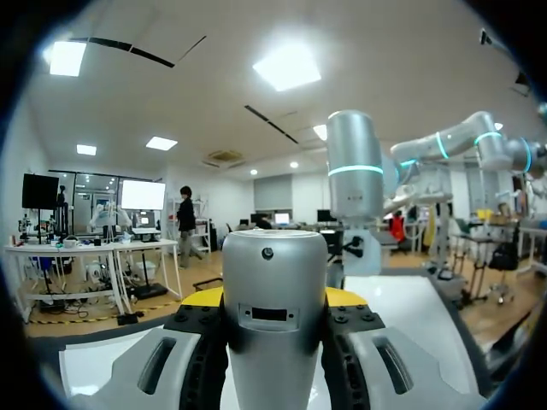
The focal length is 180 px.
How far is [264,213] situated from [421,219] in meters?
5.029

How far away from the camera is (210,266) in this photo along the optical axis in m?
3.504

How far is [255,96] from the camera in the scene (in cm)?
211.7

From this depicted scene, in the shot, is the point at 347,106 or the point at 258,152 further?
the point at 258,152

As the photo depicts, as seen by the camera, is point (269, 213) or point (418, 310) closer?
point (418, 310)

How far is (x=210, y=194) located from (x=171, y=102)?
143.27 inches

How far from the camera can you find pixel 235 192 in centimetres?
614.0

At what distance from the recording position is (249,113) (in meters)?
2.539

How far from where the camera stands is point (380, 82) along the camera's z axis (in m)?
1.590

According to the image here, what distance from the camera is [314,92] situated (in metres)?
2.035

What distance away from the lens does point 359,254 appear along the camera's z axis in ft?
0.801

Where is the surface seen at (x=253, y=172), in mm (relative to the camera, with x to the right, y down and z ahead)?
(-783, -1237, 5738)

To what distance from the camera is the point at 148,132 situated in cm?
257.5

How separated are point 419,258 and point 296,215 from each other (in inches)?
151.68

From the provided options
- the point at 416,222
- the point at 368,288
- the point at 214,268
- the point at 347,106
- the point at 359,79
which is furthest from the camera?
the point at 416,222

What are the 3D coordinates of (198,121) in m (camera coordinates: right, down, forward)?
(-1.345, -1.528, 2.609)

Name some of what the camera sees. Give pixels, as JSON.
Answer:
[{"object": "probe", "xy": [273, 317]}]

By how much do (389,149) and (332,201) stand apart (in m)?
4.448
